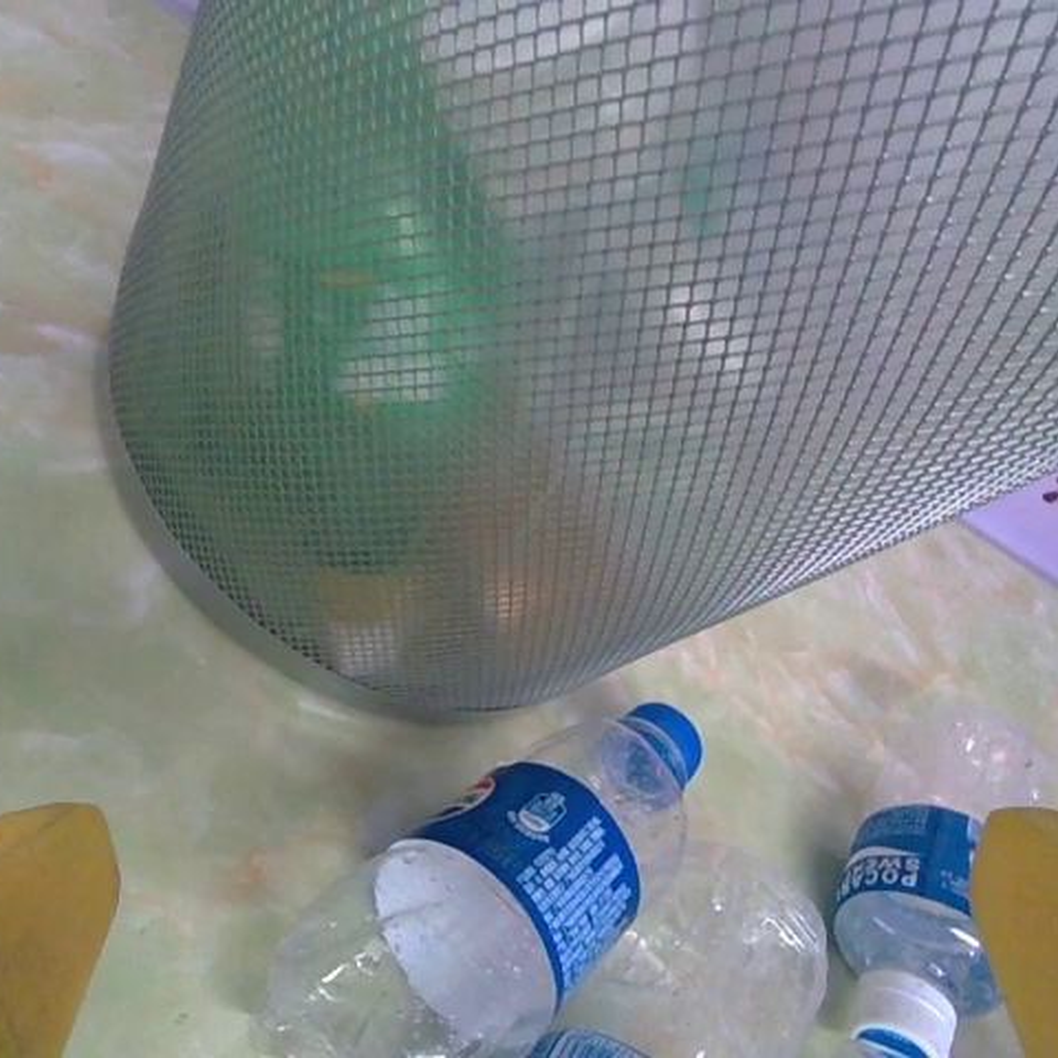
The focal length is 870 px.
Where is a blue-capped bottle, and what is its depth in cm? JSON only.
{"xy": [450, 948], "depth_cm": 19.1}
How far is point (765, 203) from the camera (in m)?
0.118
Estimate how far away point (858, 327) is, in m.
0.129
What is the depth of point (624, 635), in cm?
22.4
